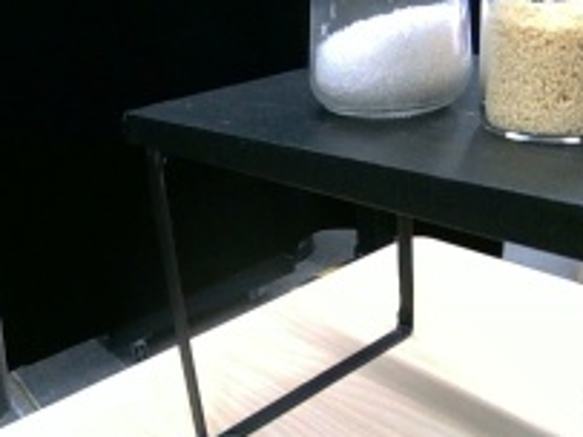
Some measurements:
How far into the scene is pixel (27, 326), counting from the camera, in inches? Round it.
52 inches
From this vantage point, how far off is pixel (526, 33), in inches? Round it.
8 inches
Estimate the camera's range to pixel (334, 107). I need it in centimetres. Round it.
26 centimetres
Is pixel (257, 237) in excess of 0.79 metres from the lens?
yes
